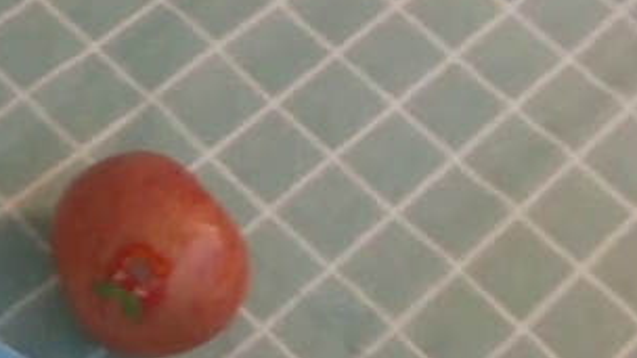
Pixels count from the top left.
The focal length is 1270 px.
(1) Grasp planning: width of the red apple?
A. 78 millimeters
B. 36 millimeters
Solution: A.
